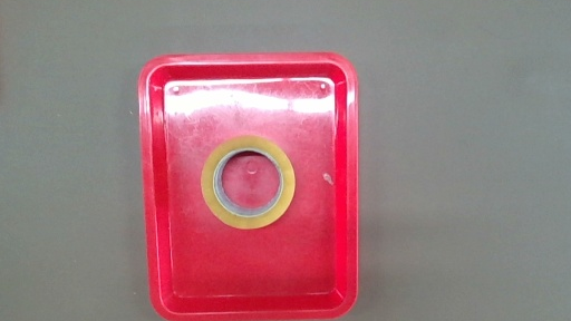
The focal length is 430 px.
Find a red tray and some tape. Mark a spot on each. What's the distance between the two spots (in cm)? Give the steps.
Red tray: at (249, 135), depth ≈ 55.4 cm
Tape: at (234, 214), depth ≈ 51.6 cm
Difference across the image ≈ 10.1 cm
Depth difference = 55.4 - 51.6 = 3.8 cm
Total distance = √(difference across the image² + depth difference²) = √(10.1² + 3.8²) = 10.8 cm
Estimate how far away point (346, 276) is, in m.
0.554
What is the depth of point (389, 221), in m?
0.572
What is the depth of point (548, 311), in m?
0.592
